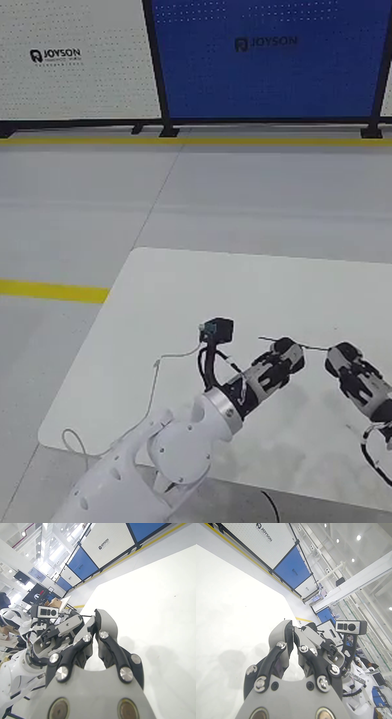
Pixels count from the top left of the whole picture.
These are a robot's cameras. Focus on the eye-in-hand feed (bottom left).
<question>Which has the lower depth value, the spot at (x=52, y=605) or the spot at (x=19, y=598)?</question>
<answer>the spot at (x=52, y=605)</answer>
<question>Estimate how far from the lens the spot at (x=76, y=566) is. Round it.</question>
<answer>10 feet</answer>
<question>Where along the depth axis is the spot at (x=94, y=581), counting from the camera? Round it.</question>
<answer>9 feet</answer>
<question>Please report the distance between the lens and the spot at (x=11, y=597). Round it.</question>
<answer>13 feet</answer>
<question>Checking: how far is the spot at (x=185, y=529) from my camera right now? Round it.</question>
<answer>4 feet</answer>
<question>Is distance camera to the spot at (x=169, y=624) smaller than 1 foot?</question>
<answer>yep</answer>
